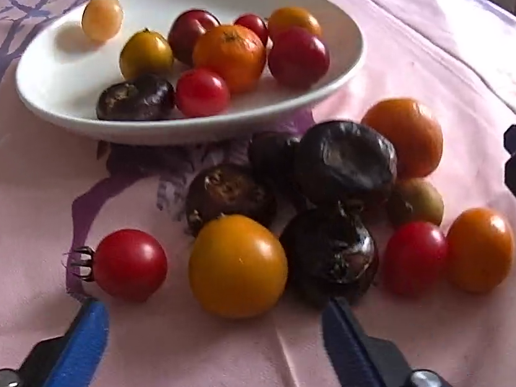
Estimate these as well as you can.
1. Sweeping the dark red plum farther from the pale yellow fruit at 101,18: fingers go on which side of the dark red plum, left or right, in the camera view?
left
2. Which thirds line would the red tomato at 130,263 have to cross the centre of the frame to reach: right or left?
right
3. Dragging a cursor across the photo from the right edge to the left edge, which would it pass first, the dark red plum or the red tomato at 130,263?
the dark red plum
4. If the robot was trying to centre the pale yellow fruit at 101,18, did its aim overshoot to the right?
yes
